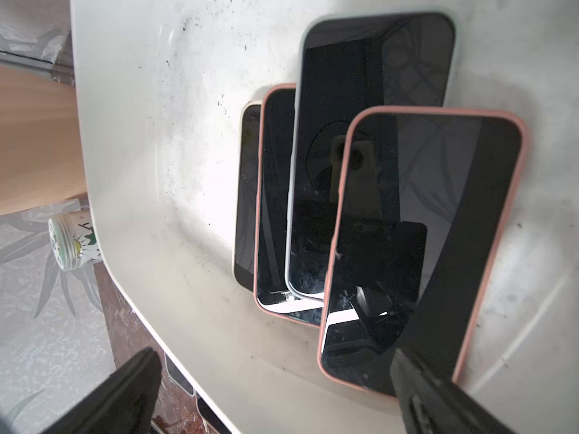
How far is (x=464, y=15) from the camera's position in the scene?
0.12 metres

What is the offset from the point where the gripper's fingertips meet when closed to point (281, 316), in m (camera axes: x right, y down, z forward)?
(-0.002, 0.018, 0.087)

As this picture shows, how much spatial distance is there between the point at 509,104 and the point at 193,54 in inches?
9.43

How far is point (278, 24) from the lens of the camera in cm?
17.2

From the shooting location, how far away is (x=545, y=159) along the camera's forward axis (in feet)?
0.36

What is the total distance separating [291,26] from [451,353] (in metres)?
0.21

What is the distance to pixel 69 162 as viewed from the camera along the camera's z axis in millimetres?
324

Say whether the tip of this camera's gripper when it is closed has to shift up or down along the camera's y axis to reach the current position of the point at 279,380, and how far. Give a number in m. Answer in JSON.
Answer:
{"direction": "down", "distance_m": 0.062}

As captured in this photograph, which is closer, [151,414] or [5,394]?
[151,414]

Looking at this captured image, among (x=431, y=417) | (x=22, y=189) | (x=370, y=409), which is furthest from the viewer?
(x=22, y=189)

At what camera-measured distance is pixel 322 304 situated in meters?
0.16

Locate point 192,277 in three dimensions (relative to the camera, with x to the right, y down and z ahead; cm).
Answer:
(-10.5, 6.1, 25.7)

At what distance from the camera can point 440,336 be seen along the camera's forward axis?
5.11 inches

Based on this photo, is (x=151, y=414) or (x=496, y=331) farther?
(x=496, y=331)

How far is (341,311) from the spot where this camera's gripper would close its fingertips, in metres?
0.06

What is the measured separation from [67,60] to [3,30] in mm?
124

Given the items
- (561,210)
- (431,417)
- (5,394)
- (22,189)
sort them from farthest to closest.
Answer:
(5,394)
(22,189)
(561,210)
(431,417)

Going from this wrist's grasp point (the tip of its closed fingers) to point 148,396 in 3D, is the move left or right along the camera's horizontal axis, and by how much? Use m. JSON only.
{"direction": "left", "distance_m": 0.044}

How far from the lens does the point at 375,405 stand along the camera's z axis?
16.8 cm

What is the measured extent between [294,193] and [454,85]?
94mm

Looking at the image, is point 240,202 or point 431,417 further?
point 240,202

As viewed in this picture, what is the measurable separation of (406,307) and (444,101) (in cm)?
9.6

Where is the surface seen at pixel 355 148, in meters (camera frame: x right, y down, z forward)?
(0.033, -0.033, 0.126)

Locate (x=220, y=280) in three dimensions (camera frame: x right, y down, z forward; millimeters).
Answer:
(-73, 62, 253)

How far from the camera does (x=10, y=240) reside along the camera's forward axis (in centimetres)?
48.9

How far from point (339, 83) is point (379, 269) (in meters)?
0.09

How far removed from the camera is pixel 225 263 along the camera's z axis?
0.830ft
